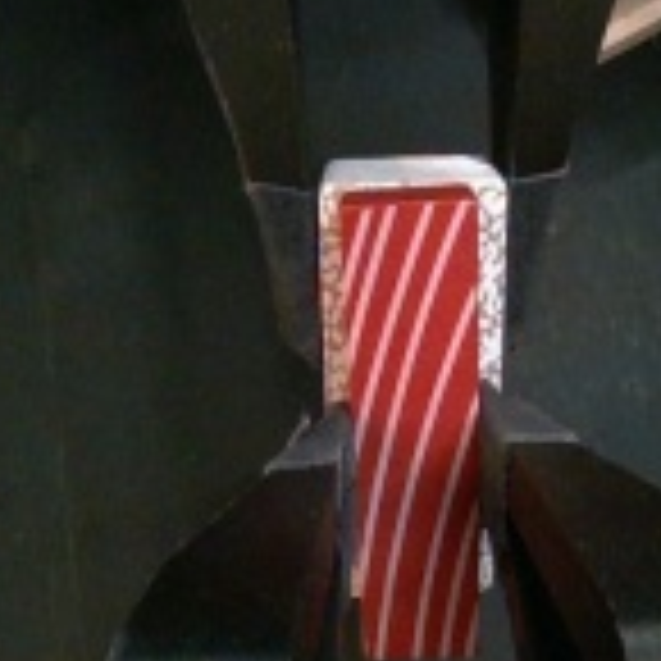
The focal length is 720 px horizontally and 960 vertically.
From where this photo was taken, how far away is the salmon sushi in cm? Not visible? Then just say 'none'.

12.7

